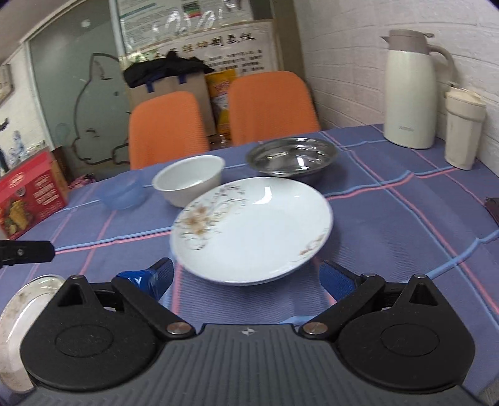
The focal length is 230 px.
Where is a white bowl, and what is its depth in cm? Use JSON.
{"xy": [187, 178], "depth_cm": 40.1}
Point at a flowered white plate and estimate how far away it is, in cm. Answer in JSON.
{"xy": [248, 231], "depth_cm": 28.2}
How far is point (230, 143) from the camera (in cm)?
120.5
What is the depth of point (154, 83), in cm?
104.7
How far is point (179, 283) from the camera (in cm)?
23.2
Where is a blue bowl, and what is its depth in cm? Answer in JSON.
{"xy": [123, 192], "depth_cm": 37.0}
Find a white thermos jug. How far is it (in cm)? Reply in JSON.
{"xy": [411, 89], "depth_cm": 34.7}
